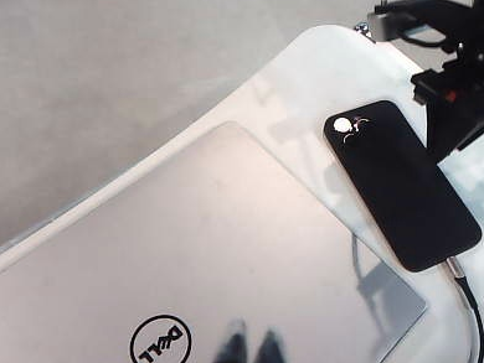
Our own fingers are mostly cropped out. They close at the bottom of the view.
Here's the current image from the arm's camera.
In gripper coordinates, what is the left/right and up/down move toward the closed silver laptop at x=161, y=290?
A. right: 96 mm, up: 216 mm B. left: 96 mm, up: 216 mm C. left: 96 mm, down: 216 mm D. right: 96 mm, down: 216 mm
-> C
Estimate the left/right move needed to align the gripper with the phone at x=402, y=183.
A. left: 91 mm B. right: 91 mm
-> B
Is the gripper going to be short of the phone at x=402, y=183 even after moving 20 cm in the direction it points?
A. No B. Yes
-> B
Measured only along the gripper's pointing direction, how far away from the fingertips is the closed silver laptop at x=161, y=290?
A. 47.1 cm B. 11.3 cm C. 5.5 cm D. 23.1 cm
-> D
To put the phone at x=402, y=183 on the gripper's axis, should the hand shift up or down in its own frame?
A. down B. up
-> A
